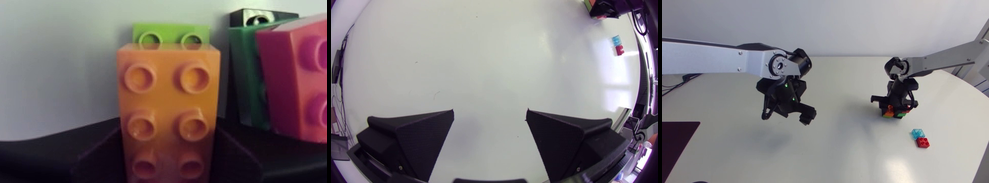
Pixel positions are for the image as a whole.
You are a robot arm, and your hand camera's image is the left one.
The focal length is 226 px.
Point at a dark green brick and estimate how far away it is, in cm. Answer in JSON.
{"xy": [244, 81], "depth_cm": 7.9}
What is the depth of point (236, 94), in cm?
10.1
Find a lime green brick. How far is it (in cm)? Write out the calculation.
Location: (172, 36)
Opposite edges: (133, 33), (209, 33)
Apparent size = 209 - 133 = 76 px
Physical size ≈ 3.2 cm
Distance = focal length × physical size / apparent size = 226 × 3.2 / 76 = 9.5 cm
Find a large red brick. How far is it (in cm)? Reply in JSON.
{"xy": [313, 81], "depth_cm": 5.1}
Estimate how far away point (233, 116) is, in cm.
10.6
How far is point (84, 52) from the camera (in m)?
0.110
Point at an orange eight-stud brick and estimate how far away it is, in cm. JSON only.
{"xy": [164, 125], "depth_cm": 7.7}
